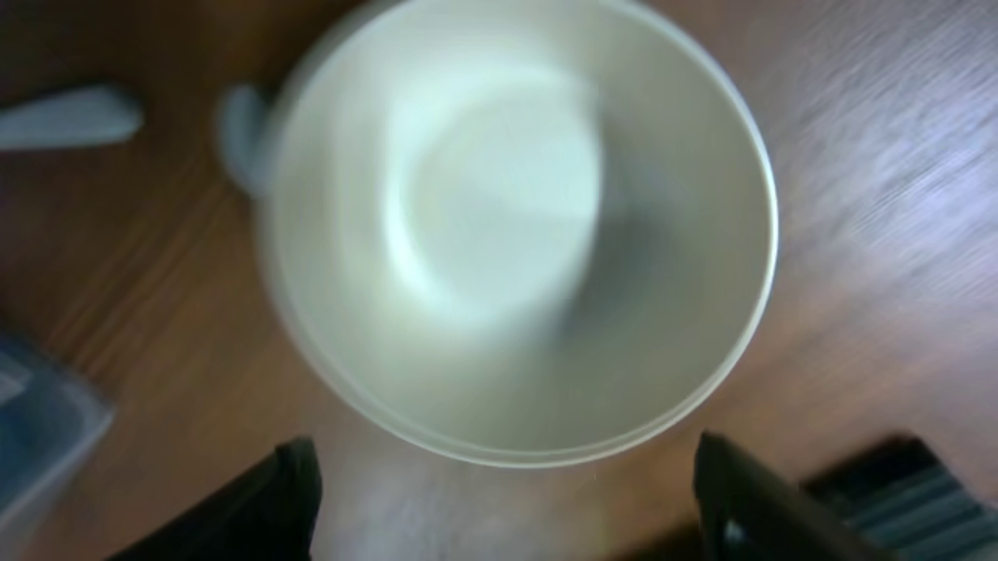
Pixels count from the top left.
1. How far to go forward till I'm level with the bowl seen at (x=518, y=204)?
The bowl seen at (x=518, y=204): 0.152 m.
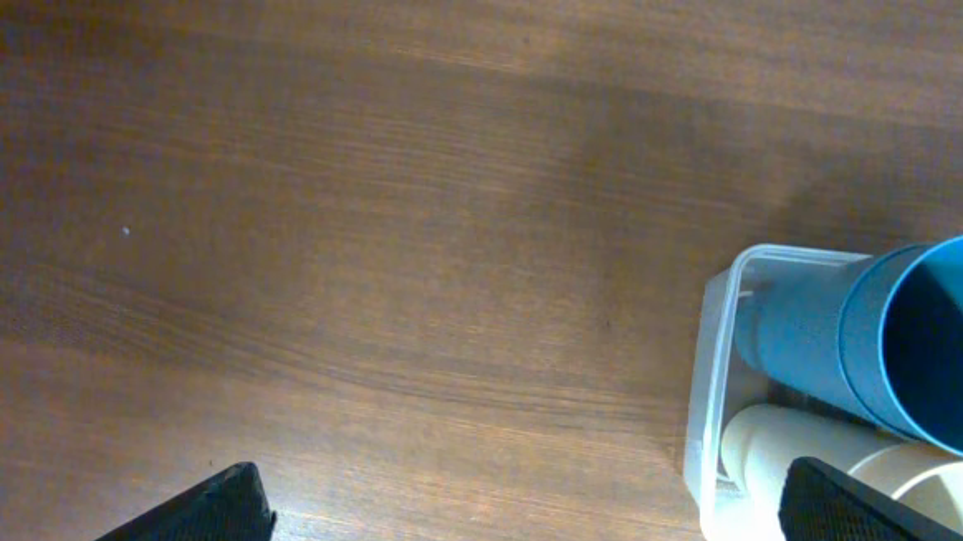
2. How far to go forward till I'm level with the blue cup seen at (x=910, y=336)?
The blue cup seen at (x=910, y=336): 0.189 m.
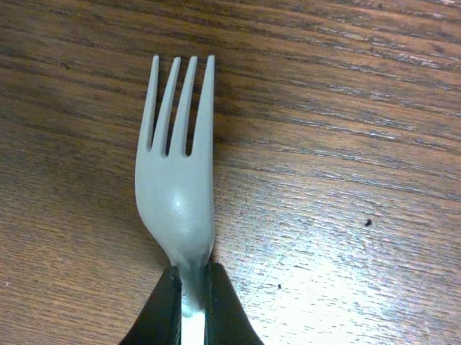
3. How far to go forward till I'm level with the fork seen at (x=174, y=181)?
The fork seen at (x=174, y=181): 0.008 m.
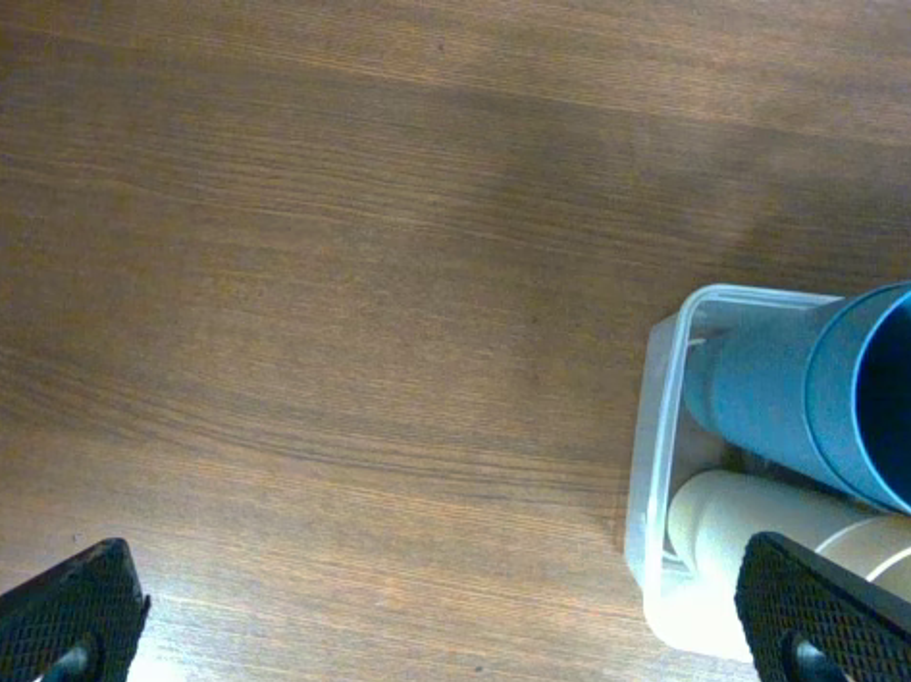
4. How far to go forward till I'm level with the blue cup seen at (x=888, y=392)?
The blue cup seen at (x=888, y=392): 0.189 m.
